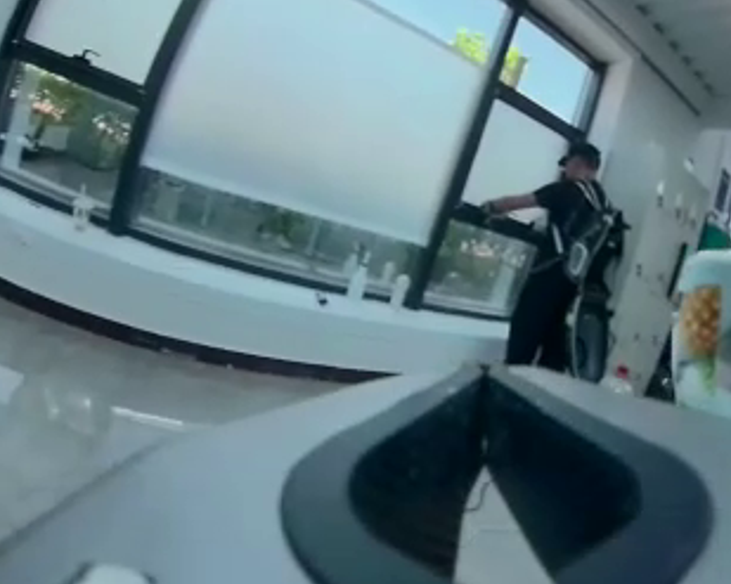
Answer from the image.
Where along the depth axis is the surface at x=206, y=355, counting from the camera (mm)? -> 1713 millimetres
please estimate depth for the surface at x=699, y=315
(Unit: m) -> 0.147 metres
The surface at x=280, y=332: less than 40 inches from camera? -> no
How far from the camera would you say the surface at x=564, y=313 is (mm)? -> 1539 millimetres
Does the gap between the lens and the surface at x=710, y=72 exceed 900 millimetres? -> yes
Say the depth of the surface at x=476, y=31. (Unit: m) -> 1.663 metres
